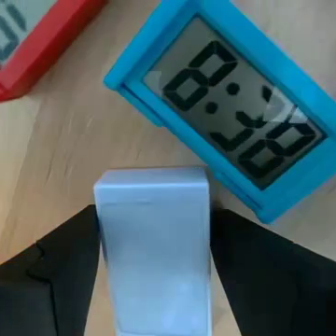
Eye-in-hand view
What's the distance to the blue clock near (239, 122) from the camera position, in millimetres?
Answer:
76 mm
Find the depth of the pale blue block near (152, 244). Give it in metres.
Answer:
0.088 m
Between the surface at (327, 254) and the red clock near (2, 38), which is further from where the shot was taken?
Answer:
The surface at (327, 254)
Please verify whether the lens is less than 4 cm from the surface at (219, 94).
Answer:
No
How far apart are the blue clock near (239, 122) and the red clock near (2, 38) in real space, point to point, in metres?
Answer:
0.063 m
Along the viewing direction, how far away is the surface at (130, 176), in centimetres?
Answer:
8.8 cm
